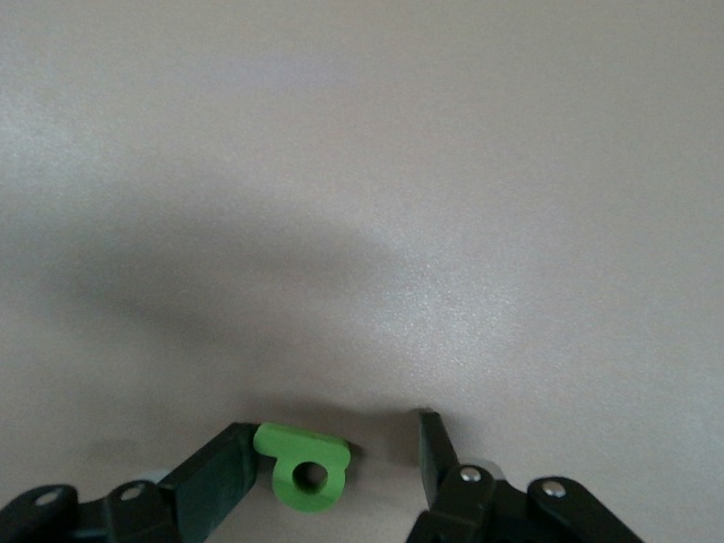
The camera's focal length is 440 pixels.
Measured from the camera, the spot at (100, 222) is 14.4 centimetres away.
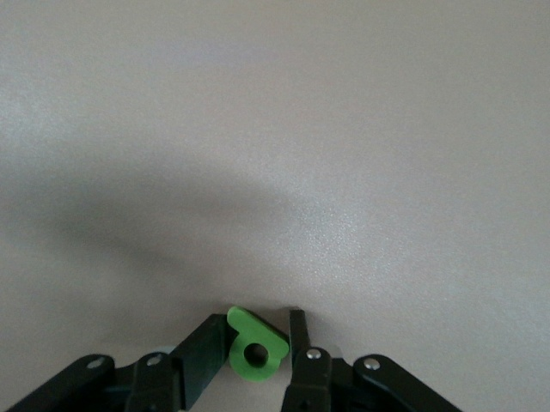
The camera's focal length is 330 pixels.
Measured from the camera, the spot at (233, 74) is 15.9 centimetres away.
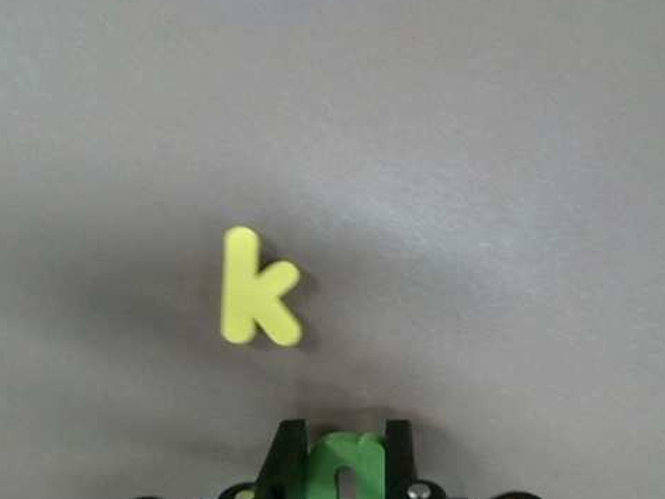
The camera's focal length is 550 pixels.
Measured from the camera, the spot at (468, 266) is 16.5 centimetres away.
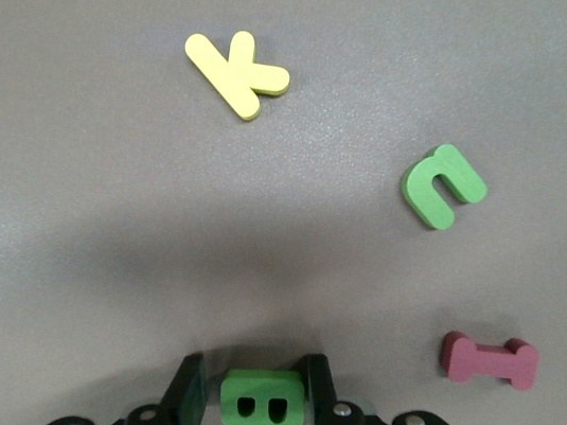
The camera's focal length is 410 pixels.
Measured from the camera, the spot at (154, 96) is 14.7 centimetres away.
